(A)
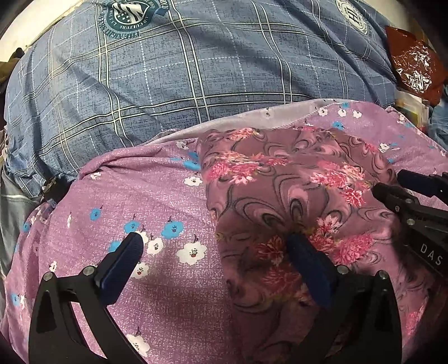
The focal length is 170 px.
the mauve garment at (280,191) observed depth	4.7 in
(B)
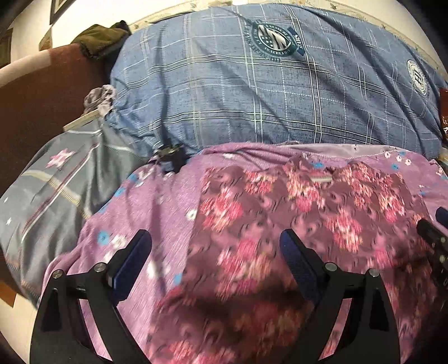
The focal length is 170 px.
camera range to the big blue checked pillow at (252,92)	13.5 in
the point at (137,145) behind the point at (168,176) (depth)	2.4 in
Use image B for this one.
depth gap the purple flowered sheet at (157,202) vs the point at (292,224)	3.7 in
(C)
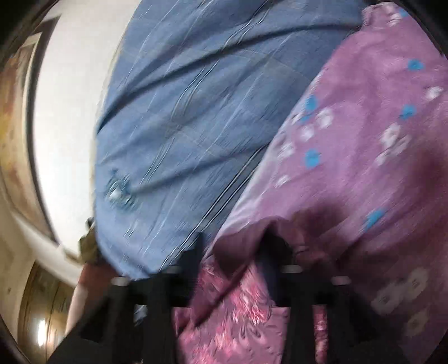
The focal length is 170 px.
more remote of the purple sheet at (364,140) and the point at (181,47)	the point at (181,47)
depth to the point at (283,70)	6.4 in
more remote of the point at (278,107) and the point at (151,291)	the point at (278,107)
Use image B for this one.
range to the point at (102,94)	19.2 in
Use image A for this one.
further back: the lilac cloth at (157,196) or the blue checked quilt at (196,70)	the blue checked quilt
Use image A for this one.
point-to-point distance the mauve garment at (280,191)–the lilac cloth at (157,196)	5.4 in
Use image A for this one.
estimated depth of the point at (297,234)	3.8 in
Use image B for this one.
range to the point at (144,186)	12.6 in
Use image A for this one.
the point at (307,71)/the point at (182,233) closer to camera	the point at (182,233)
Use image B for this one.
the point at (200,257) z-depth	6.6 in
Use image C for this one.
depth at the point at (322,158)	6.1 in
